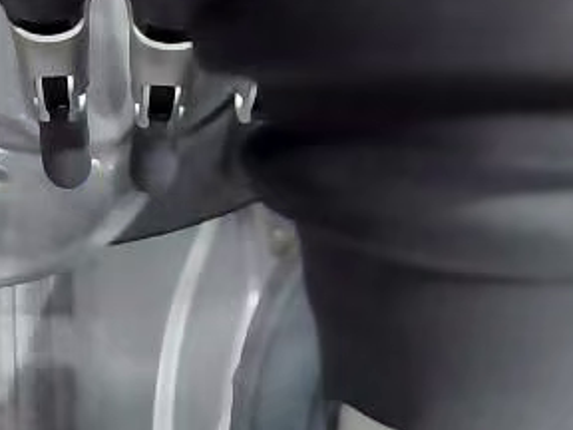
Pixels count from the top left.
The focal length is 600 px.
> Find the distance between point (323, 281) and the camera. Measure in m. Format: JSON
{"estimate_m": 0.071}
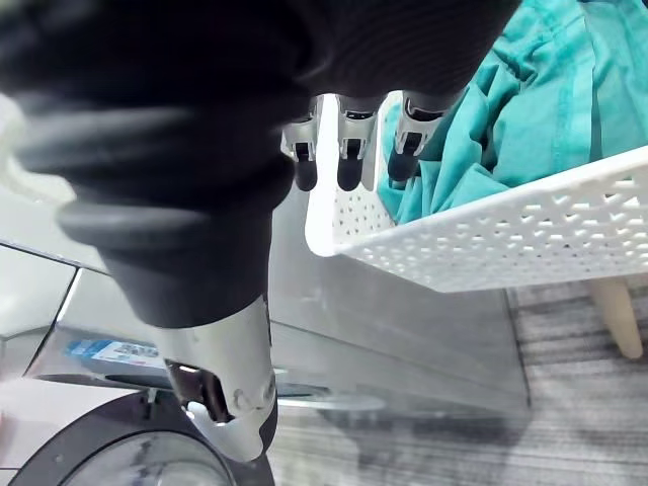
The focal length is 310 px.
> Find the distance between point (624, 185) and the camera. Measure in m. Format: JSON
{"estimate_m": 0.102}
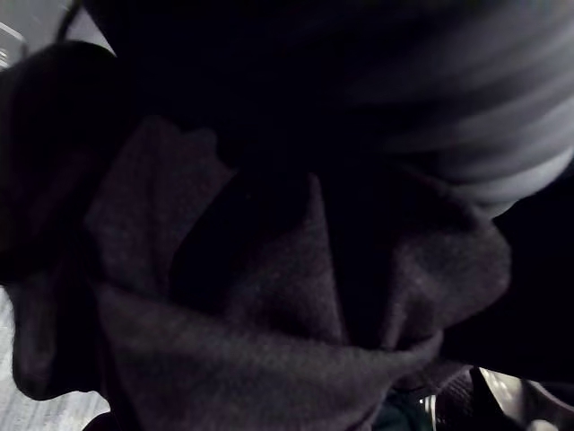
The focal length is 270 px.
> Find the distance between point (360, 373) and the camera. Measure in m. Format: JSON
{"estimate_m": 0.061}
